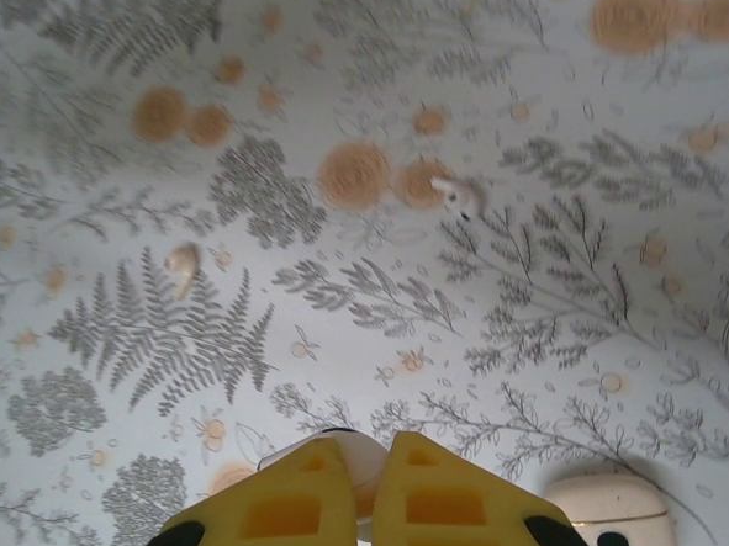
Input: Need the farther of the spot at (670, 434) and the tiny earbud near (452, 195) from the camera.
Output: tiny earbud near (452, 195)
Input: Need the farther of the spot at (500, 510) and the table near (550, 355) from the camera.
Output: table near (550, 355)
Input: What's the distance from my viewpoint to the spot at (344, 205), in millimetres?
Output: 279
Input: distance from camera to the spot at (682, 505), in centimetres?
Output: 21.5
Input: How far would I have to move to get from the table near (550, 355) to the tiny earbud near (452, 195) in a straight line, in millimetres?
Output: 98
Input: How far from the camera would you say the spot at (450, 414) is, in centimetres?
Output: 24.5
